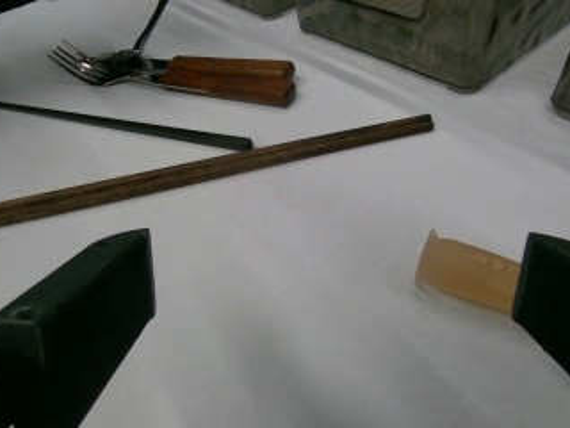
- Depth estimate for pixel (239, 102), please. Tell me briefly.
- The depth is 243 mm.
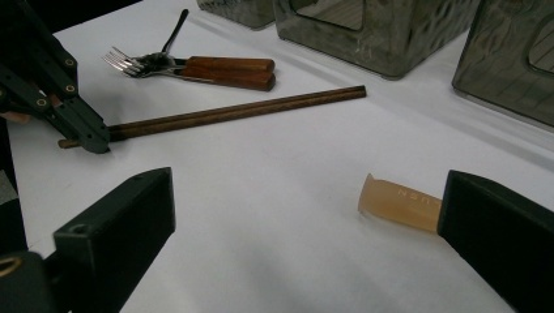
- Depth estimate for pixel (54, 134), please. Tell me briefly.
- The depth is 254 mm.
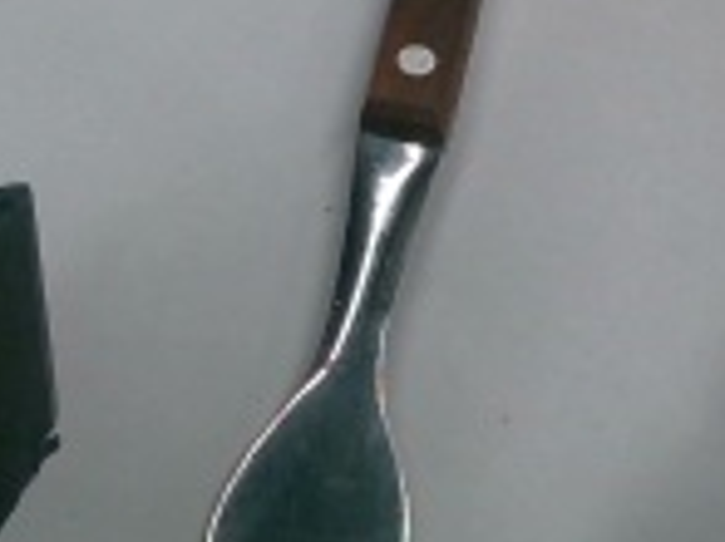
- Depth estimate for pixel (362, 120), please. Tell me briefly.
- The depth is 154 mm.
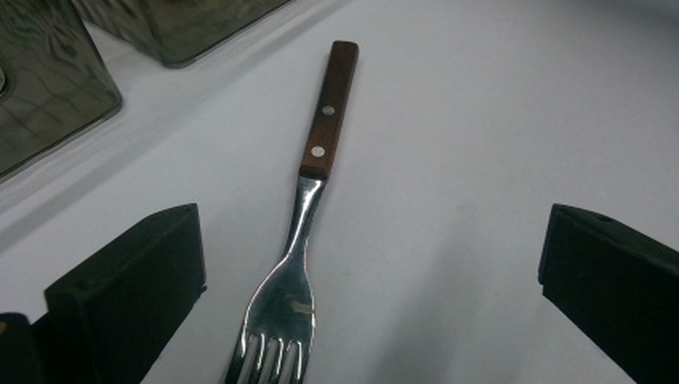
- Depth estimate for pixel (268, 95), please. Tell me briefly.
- The depth is 186 mm.
